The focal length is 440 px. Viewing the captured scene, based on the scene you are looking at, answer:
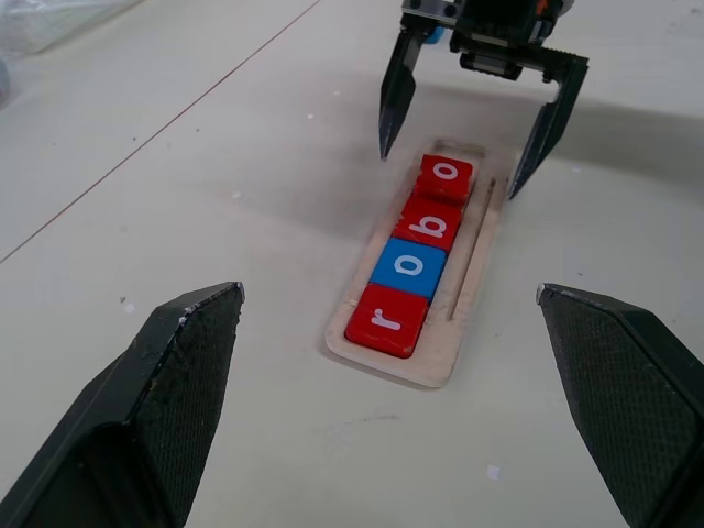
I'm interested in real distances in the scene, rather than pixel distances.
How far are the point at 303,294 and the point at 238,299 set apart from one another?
11.2cm

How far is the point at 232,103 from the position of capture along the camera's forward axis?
316 mm

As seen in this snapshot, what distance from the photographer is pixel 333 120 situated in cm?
29.5

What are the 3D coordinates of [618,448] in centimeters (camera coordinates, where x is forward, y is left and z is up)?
(7.1, -4.5, -3.0)

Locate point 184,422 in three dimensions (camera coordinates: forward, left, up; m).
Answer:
(0.070, 0.027, -0.025)

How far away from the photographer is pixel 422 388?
17.8cm

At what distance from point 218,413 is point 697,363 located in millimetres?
83

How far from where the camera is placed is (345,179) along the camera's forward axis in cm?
25.8

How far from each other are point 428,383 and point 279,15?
1.257 feet

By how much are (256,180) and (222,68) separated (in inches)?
5.90

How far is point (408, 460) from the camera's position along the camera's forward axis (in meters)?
0.16

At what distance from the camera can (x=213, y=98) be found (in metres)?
0.32

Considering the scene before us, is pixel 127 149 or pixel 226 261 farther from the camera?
pixel 127 149

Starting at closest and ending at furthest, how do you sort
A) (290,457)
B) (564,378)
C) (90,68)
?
(564,378), (290,457), (90,68)

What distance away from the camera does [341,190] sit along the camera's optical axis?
252mm

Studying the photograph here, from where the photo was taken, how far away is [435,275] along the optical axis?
20.7 cm

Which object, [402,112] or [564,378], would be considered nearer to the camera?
[564,378]

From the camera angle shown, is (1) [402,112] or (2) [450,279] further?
(1) [402,112]

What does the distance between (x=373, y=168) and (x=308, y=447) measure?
6.51 inches

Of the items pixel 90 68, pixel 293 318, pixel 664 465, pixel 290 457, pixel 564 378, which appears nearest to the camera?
pixel 664 465

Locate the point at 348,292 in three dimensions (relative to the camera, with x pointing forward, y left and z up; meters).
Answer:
(0.207, 0.002, -0.012)

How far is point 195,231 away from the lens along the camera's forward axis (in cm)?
23.7

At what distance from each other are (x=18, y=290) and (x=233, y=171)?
0.13 metres
